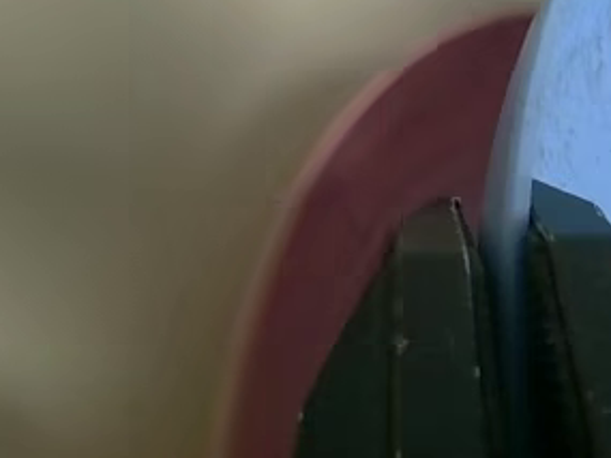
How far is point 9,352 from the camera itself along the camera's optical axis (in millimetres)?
129

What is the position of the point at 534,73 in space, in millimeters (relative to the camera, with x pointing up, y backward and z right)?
(18, -93, 26)

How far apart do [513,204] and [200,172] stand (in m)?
0.083

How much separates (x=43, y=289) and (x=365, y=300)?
2.94 inches

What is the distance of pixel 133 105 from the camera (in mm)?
154

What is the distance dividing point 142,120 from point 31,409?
5.3 centimetres

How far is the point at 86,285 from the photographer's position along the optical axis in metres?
0.138

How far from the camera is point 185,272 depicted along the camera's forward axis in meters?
0.146

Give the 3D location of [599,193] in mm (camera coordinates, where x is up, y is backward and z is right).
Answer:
(5, -120, 43)

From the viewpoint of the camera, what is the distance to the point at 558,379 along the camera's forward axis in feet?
0.216

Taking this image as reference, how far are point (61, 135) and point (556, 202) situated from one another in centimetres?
9.1

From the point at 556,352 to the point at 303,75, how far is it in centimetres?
11.6

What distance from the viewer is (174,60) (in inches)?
6.34

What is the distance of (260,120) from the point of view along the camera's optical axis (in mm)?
164

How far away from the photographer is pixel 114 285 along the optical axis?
0.140 metres

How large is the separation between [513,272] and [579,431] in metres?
0.020

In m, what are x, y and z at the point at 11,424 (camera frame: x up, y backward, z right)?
(-0.027, -0.125, -0.041)

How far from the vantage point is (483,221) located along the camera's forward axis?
85mm
